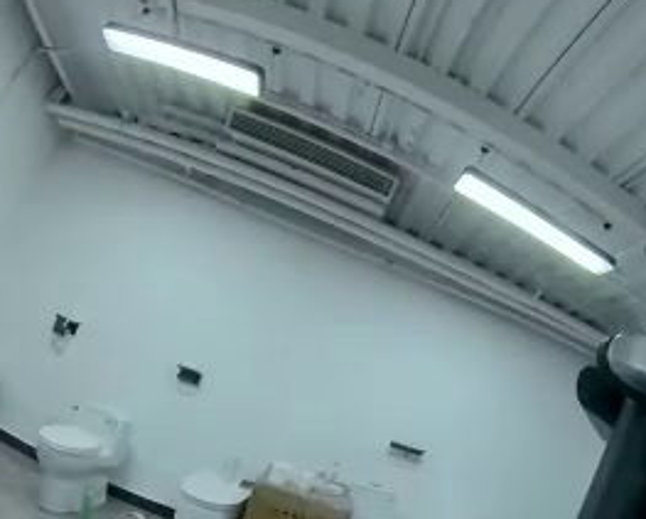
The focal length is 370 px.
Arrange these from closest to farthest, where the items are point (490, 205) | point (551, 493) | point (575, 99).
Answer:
point (575, 99) < point (490, 205) < point (551, 493)

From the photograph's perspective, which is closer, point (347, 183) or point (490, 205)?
point (490, 205)

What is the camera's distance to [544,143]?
6.083 feet

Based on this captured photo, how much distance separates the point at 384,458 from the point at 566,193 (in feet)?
7.900

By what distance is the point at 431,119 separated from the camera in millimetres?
2259

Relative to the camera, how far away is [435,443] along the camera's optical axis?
8.886 ft

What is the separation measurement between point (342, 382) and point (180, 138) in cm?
228.2

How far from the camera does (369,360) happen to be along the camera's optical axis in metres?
2.956

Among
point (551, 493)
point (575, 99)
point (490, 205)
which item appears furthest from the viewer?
point (551, 493)

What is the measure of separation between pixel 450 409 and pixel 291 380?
4.374 feet

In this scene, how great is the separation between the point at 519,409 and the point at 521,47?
2843mm

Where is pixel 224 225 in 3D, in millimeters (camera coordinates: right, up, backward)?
(-797, 286, -3305)

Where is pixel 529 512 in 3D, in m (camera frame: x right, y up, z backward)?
(1.701, -2.271, -2.446)

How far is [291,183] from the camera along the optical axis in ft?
9.687

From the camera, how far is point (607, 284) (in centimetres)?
253.6

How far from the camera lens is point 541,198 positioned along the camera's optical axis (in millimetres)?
2274

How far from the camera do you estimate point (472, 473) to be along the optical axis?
8.544 feet

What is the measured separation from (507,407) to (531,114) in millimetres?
2434

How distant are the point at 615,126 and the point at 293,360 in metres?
2.664

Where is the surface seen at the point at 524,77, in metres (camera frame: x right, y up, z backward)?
(0.923, 0.995, -1.713)

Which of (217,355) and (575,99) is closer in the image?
(575,99)

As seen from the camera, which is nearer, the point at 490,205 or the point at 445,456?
the point at 490,205

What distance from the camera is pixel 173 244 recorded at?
3222 mm
